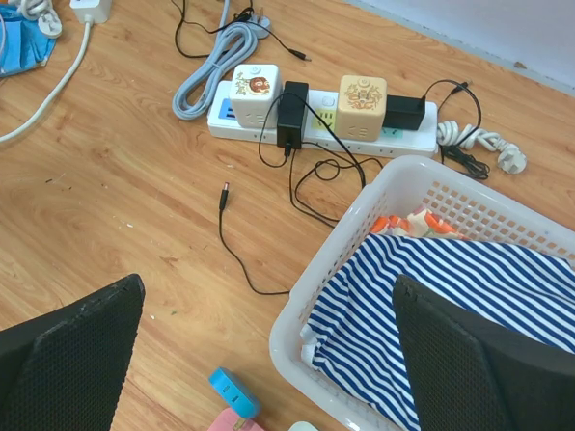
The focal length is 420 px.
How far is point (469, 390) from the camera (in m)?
0.087
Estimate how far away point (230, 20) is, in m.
0.666
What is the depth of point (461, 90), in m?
0.595
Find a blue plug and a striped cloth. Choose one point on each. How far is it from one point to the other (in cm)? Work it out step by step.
Blue plug: at (226, 383), depth ≈ 39.2 cm
Striped cloth: at (510, 283), depth ≈ 41.3 cm
Offset across the image ≈ 29.6 cm
Depth offset = 41.3 − 39.2 = 2.1 cm
Total distance = √(offset across the image² + depth offset²) = √(29.6² + 2.1²) = 29.7 cm
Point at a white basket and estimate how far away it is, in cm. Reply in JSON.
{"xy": [414, 180], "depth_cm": 44.3}
